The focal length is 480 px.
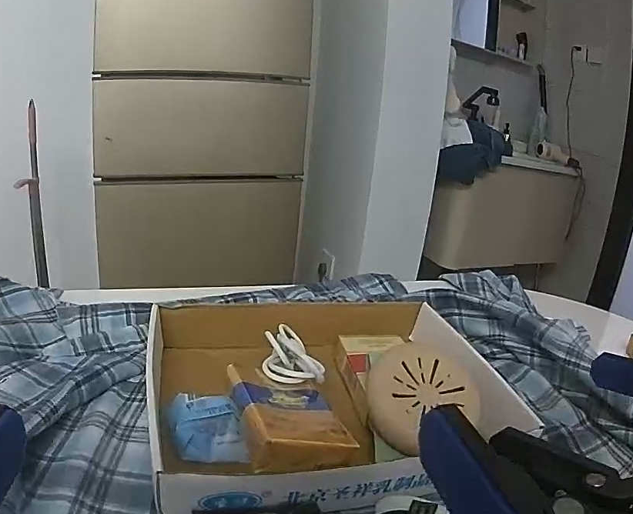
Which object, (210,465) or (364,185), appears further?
(364,185)

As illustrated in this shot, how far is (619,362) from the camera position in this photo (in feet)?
0.69

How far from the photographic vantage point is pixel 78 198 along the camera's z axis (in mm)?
1456

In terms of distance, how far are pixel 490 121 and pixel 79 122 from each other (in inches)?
64.94

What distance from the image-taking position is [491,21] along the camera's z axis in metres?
1.87

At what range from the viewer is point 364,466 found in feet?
0.74

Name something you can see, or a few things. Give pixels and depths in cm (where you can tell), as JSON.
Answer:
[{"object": "blue packet", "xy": [201, 425], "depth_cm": 25.7}, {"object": "gold pack", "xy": [293, 428], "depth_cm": 22.3}, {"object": "white cable", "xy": [290, 358]}, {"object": "cardboard box", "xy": [263, 493], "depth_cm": 21.4}]

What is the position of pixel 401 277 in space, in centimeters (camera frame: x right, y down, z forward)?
(28.8, 6.7, 158.1)

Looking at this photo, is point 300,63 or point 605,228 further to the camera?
point 605,228

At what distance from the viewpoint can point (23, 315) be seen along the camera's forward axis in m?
0.36

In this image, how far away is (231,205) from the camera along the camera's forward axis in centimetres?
116.3

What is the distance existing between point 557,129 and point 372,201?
1.27 metres

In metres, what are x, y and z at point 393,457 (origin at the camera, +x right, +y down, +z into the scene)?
(0.051, 0.121, 0.270)

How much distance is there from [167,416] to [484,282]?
43.2cm

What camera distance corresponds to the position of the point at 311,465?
218mm

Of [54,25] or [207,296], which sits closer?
[207,296]

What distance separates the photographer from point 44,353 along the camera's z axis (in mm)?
323

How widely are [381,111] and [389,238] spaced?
15.84 inches
